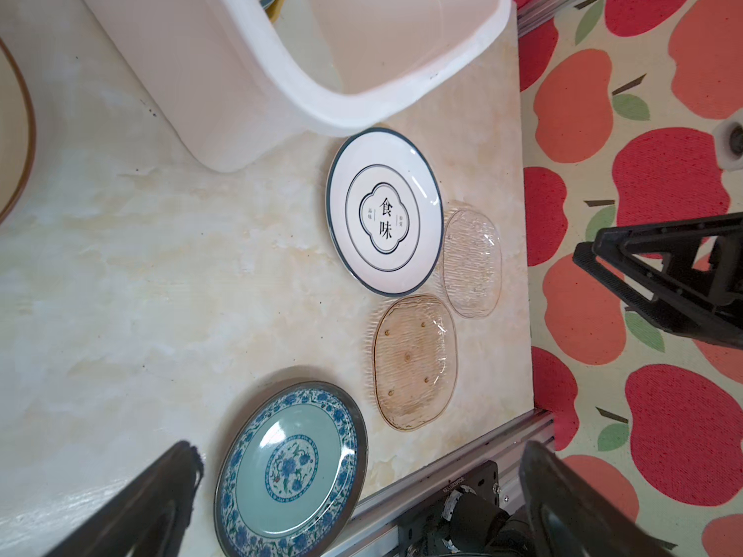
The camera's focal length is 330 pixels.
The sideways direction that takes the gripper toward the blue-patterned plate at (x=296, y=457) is left.
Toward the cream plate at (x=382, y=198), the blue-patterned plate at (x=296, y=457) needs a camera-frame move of 8.7 cm right, 24.1 cm up and 8.1 cm forward.
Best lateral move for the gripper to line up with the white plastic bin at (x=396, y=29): right.
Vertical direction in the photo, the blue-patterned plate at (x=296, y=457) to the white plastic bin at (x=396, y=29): up.
